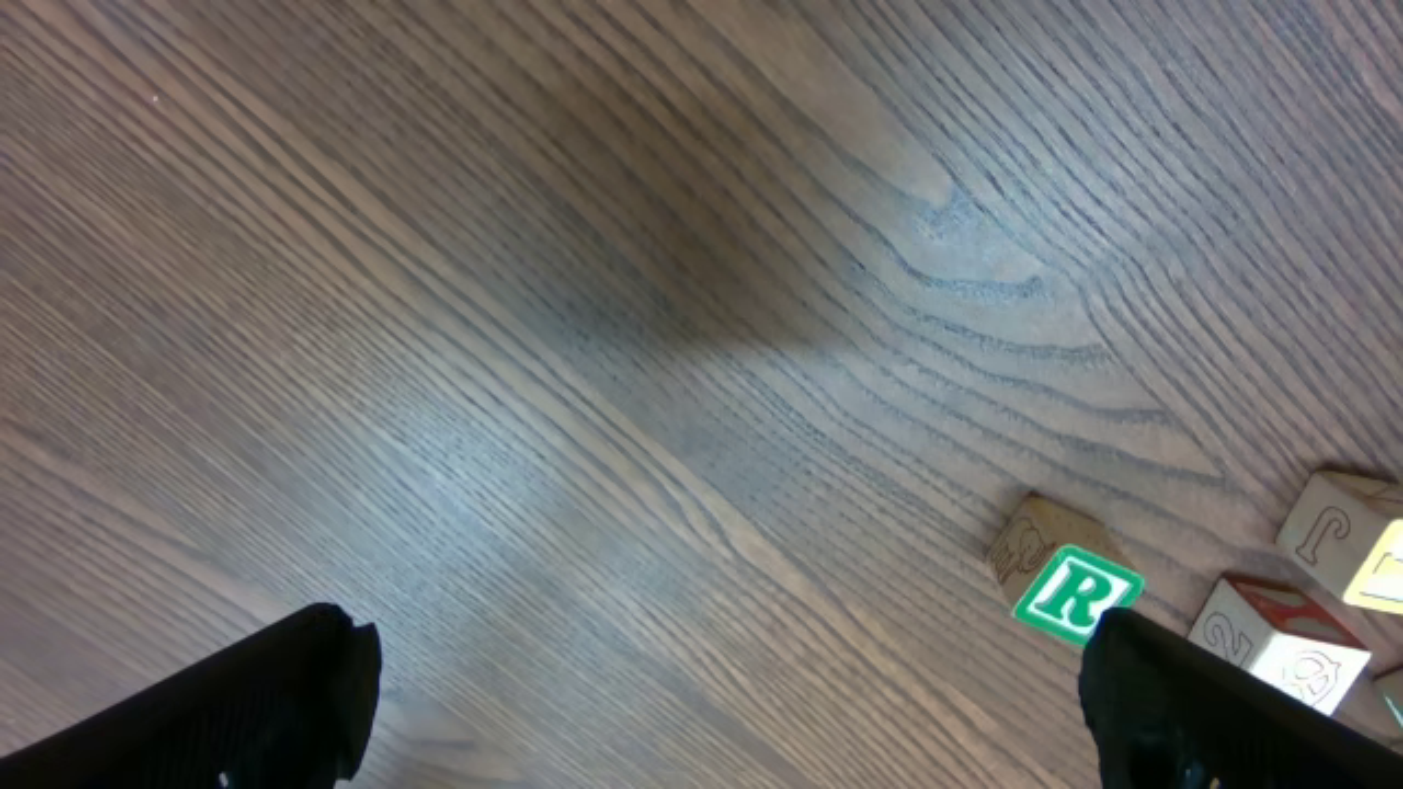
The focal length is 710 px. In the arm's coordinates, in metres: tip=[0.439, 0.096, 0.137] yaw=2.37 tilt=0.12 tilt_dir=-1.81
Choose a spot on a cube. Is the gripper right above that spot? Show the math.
Cube: at (1263, 625)
Where the gripper would land: (730, 347)
Error right in the image ≈ 0.171 m
Error up in the image ≈ -0.078 m
Image right, in the arm's axes = (cos(yaw), sin(yaw)) = (cos(2.37), sin(2.37)) = (-0.717, 0.697)
Image up, in the arm's axes = (-sin(yaw), cos(yaw)) = (-0.697, -0.717)
Move = error right · image right + error up · image up = 0.171 · (-0.717, 0.697) + (-0.078) · (-0.697, -0.717) = (-0.068, 0.175) m
New position = tip + move = (0.439, 0.096) + (-0.068, 0.175) = (0.371, 0.271) m
Distance to move = √((-0.068)² + 0.175²) = 0.188 m
Lined up (within 0.02 m)? 0.188 ≥ 0.02, so no
